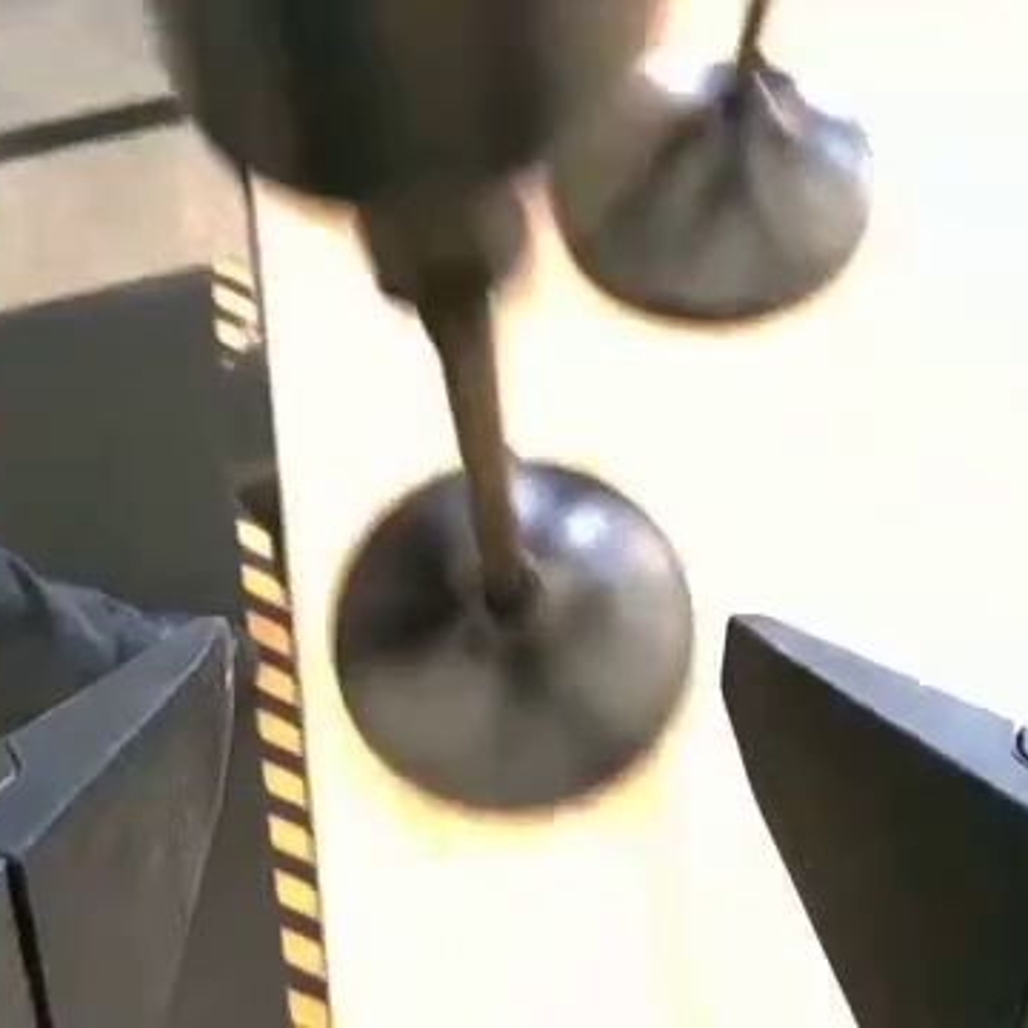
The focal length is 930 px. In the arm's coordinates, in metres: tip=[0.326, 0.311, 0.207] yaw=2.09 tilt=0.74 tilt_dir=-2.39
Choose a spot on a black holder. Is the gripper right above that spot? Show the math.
Black holder: at (509, 635)
Going straight down, the gripper lands at: (532, 724)
Error right in the picture ≈ -0.002 m
Error up in the picture ≈ 0.014 m
Picture right, in the arm's axes = (cos(yaw), sin(yaw)) = (cos(2.09), sin(2.09)) = (-0.496, 0.868)
Picture up, in the arm's axes = (-sin(yaw), cos(yaw)) = (-0.868, -0.496)
Move = error right · picture right + error up · picture up = -0.002 · (-0.496, 0.868) + 0.014 · (-0.868, -0.496) = (-0.011, -0.009) m
Goal = tip + move = (0.326, 0.311) + (-0.011, -0.009) = (0.315, 0.302) m
Distance to move = √((-0.011)² + (-0.009)²) = 0.014 m
Lined up (within 0.02 m)? 0.014 < 0.02, so yes
